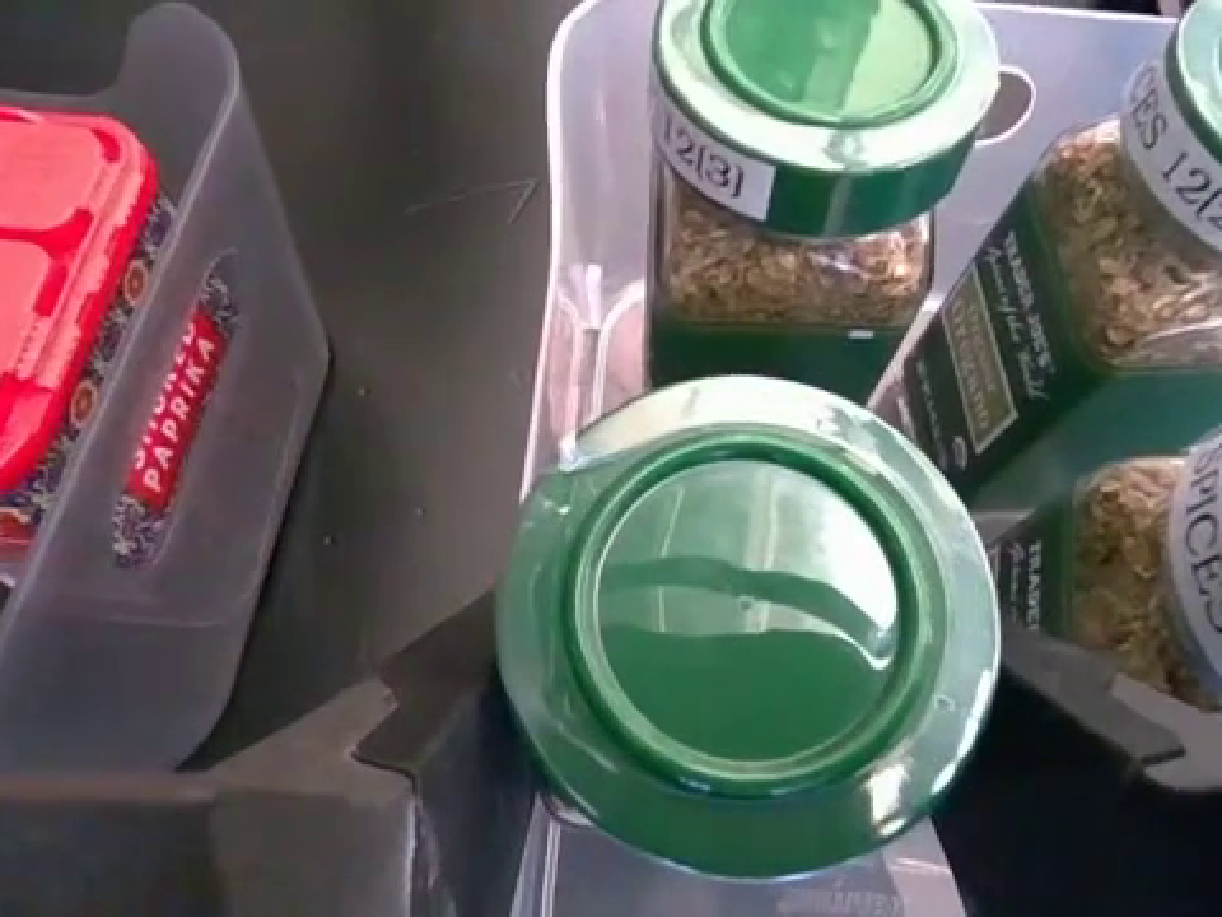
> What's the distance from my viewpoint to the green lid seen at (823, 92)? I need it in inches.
4.2 in
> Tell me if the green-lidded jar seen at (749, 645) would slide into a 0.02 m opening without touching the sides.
no
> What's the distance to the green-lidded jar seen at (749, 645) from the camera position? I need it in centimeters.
7.1 cm
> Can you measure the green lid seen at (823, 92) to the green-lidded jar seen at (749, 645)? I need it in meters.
0.075 m
